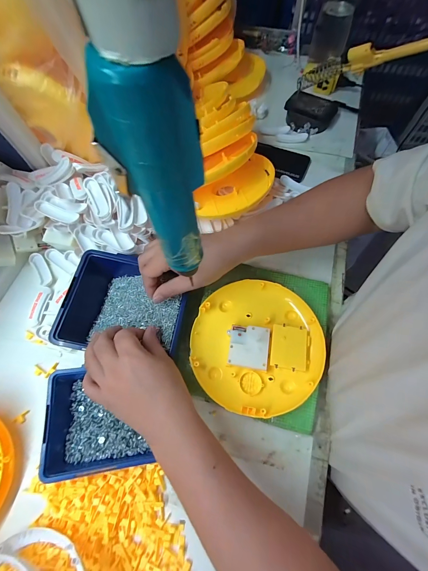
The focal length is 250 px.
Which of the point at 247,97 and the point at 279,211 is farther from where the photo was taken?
the point at 247,97

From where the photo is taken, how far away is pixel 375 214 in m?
0.320

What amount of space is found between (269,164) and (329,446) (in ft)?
1.503

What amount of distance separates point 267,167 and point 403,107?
137.0 centimetres

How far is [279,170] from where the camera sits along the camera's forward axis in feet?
1.679

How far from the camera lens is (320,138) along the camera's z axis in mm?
561

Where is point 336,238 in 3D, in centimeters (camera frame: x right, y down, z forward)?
(17.5, -6.7, 35.9)

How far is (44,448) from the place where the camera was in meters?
0.292

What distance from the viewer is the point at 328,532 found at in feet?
1.406

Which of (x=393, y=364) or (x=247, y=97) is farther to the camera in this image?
(x=247, y=97)

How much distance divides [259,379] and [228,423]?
76mm

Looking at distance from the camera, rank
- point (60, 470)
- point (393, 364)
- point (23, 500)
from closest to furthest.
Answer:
point (393, 364), point (60, 470), point (23, 500)

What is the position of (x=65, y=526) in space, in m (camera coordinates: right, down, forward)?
(-0.178, 0.288, 0.301)

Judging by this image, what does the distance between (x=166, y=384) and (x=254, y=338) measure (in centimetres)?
13.6

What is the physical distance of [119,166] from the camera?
128 millimetres

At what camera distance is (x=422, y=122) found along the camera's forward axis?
1316 millimetres

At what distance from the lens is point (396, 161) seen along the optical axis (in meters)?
0.298

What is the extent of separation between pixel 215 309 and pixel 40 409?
297 mm

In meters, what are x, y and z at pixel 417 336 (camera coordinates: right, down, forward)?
(0.186, 0.046, 0.230)

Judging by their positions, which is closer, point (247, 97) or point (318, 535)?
point (318, 535)

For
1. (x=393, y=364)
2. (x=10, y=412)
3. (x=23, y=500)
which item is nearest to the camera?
(x=393, y=364)

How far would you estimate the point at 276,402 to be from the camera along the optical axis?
328 mm

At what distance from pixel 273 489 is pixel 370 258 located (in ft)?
1.458
